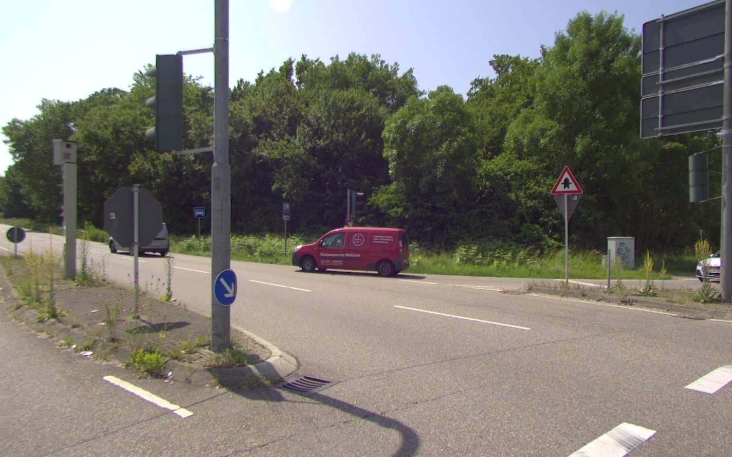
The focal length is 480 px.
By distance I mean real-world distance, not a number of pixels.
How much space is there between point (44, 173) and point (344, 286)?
74.9 metres

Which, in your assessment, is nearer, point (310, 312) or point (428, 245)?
point (310, 312)

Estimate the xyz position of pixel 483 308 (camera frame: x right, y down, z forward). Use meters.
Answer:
(2.37, 1.56, 9.82)

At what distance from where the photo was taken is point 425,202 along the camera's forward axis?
86.2 feet

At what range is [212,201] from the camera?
32965 mm

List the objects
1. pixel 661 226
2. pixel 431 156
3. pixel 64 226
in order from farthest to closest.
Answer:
pixel 661 226 > pixel 431 156 > pixel 64 226

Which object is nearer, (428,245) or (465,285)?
(465,285)

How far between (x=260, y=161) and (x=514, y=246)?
18.1m

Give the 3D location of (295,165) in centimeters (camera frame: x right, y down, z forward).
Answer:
(-432, -372, 2958)

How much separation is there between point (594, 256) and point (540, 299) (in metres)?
13.6

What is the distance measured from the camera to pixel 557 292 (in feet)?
41.6

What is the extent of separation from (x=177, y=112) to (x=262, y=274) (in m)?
11.1

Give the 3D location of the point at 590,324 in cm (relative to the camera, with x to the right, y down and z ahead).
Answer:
(382, 157, 830)

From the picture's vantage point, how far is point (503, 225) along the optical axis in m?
25.5

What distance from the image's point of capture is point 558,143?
27949 millimetres

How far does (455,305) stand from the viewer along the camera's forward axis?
33.6 feet

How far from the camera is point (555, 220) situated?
25.7 m

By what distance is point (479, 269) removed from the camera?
20.1 metres

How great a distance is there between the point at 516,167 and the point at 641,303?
1761 cm

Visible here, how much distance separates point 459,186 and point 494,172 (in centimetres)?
252

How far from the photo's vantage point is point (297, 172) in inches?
1182

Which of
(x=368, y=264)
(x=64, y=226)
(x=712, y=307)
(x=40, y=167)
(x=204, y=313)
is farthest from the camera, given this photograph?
(x=40, y=167)

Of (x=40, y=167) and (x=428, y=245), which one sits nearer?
(x=428, y=245)
